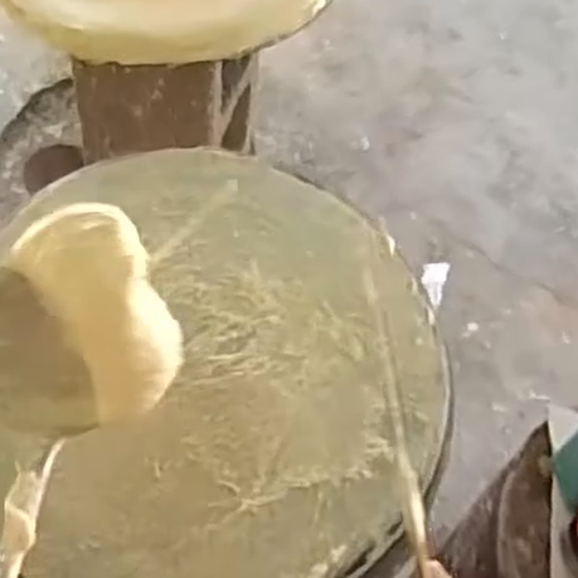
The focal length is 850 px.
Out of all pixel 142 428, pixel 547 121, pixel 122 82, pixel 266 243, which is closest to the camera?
pixel 142 428

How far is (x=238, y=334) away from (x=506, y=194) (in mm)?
1294

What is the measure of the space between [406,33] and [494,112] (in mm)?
341

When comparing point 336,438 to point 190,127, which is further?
point 190,127

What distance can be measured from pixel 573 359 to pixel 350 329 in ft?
3.459

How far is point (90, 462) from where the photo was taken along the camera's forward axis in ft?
2.042

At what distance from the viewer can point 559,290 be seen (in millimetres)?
1709

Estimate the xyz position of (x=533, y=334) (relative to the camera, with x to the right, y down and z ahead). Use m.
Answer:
(0.448, 0.079, 1.668)

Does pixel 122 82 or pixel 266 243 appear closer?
pixel 266 243

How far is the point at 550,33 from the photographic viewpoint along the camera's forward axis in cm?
197.2

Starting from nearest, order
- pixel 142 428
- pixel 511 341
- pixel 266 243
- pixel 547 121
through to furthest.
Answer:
pixel 142 428 < pixel 266 243 < pixel 511 341 < pixel 547 121

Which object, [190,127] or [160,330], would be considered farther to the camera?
[190,127]

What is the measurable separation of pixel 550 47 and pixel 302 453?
5.202 ft

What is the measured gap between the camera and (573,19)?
6.482ft

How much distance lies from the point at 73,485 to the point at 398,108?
4.649 ft

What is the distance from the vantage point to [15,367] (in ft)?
1.546

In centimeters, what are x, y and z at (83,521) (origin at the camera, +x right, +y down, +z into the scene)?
(-14.5, 16.3, 61.0)

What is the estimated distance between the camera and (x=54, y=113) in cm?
130.8

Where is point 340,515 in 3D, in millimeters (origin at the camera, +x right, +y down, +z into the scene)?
(35, 159, 634)

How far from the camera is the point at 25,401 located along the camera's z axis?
47.0 cm

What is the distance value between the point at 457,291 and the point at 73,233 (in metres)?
1.350

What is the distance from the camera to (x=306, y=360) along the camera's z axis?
2.228 feet

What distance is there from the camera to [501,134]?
6.222 feet
